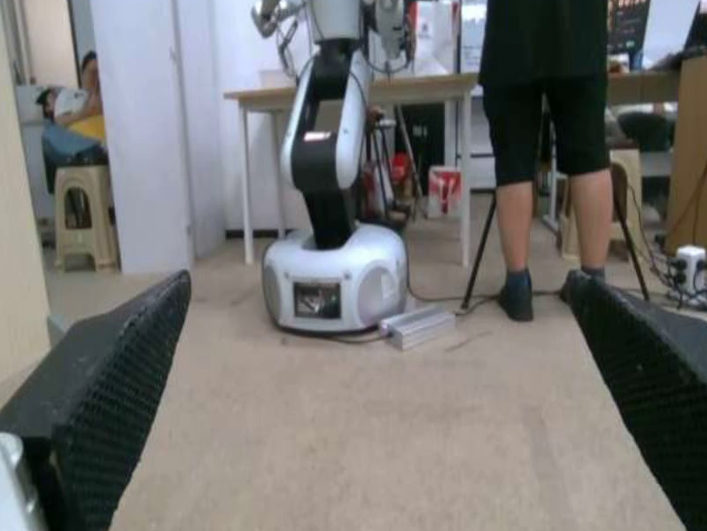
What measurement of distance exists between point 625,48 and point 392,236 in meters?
1.823

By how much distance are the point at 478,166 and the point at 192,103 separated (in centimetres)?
207.1

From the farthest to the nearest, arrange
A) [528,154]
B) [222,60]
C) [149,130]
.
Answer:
[222,60] → [149,130] → [528,154]

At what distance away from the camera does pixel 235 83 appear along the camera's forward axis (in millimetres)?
2388

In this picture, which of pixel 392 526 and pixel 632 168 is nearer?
pixel 392 526

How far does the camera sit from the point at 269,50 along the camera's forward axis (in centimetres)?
234.4

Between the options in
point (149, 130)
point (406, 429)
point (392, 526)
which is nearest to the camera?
point (392, 526)

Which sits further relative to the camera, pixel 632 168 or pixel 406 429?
pixel 632 168

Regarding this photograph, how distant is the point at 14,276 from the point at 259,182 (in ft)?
4.644

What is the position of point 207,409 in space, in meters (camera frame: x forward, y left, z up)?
(1.055, 0.359, -0.267)

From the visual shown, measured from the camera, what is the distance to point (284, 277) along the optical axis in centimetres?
139.1

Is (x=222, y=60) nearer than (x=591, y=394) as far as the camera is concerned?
No

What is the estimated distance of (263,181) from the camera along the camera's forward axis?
2496 millimetres

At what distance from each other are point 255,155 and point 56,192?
1.006m

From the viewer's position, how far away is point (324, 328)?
1397mm

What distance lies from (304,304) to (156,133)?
3.592 feet

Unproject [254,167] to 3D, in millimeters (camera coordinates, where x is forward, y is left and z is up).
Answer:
(2489, 570, 423)

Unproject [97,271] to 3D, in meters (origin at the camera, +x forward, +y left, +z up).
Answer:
(2.137, 1.293, -0.023)

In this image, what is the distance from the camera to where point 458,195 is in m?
2.805

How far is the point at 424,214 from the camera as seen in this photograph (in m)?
3.023

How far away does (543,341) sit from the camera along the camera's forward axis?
1.302 m

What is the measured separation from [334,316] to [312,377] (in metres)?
0.234

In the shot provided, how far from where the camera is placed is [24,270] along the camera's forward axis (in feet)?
4.021
